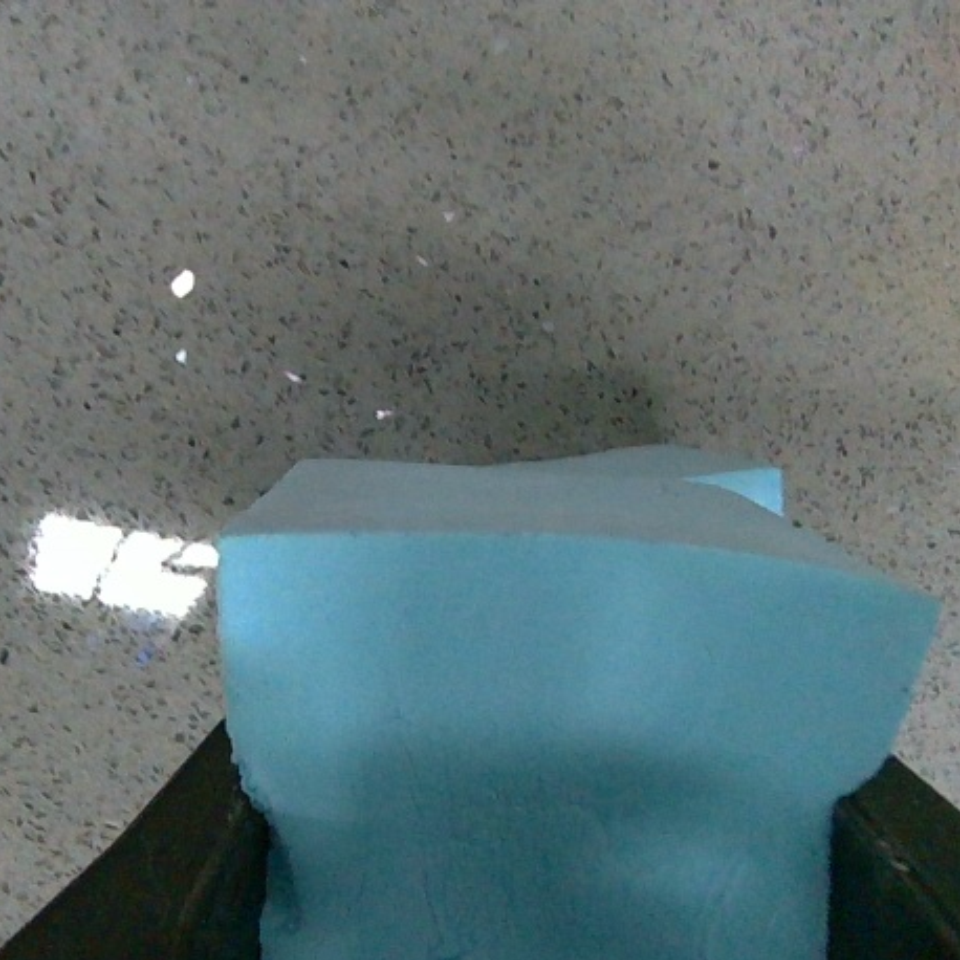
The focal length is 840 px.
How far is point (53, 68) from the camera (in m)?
0.193
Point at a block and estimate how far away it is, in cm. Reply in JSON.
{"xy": [558, 707], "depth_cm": 6.9}
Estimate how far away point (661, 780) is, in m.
0.071
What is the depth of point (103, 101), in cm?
19.5
